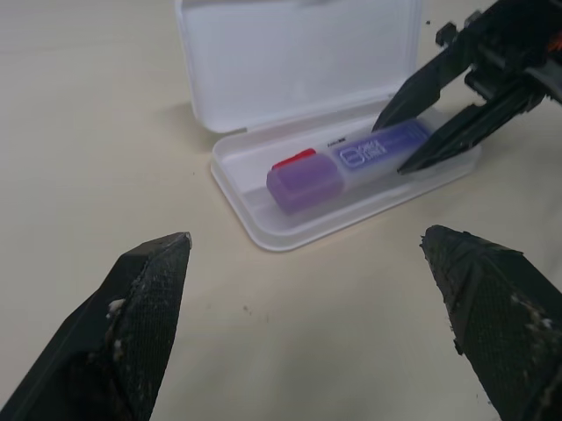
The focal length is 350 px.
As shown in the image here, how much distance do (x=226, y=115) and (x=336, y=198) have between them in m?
0.091

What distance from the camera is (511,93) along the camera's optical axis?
0.662 ft

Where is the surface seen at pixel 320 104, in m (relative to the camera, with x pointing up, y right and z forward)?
(0.083, 0.029, 0.266)

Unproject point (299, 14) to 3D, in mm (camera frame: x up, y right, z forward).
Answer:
(131, 11, 228)

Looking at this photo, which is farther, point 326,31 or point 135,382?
point 326,31

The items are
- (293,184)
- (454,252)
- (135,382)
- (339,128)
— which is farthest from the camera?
(339,128)

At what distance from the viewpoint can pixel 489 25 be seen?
0.203 metres

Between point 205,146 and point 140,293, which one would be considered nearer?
point 140,293

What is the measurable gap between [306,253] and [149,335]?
141 millimetres

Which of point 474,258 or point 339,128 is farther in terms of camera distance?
point 339,128

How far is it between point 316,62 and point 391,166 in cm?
9.4

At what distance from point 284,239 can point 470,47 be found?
0.166m

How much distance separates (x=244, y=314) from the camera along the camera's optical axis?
0.565 feet

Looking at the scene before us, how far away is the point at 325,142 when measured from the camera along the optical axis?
0.853 ft

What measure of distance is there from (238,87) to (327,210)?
10.0 centimetres

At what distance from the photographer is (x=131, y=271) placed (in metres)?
0.070

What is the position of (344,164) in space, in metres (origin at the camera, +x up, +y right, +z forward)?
(0.030, 0.038, 0.213)

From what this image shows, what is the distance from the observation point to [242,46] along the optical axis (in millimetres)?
219

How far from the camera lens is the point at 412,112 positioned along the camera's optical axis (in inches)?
9.34

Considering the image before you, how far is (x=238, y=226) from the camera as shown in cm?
21.0

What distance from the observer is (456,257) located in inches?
3.36

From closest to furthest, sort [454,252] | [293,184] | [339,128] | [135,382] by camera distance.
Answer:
[135,382] → [454,252] → [293,184] → [339,128]
